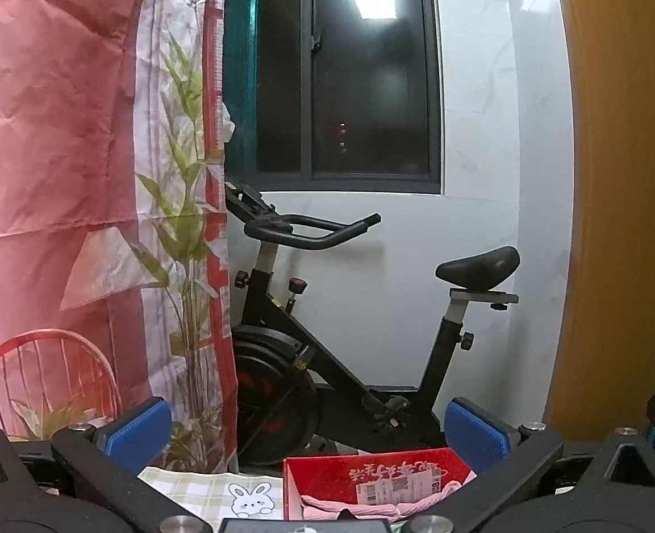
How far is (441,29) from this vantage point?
4.453 ft

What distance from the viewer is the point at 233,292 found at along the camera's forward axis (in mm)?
1346

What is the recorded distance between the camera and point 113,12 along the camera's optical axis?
2.025 feet

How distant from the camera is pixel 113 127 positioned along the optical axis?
26.86 inches

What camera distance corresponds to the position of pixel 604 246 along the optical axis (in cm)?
77.1

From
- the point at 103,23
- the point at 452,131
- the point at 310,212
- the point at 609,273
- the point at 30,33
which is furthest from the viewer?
the point at 310,212

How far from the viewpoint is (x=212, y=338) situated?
1110mm

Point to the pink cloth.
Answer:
(353,511)

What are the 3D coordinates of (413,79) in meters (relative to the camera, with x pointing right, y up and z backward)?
(0.340, 0.735, -1.528)

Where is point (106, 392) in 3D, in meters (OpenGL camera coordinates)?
(-0.409, -0.228, -0.683)

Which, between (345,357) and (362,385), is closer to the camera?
(362,385)

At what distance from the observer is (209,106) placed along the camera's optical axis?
1.039m

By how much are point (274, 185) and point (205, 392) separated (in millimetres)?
901

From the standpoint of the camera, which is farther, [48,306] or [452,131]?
[452,131]

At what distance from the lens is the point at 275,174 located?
169.9 cm

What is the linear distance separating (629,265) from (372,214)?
0.916 metres

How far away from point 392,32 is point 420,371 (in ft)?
4.403

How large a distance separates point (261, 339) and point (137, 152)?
2.384 ft
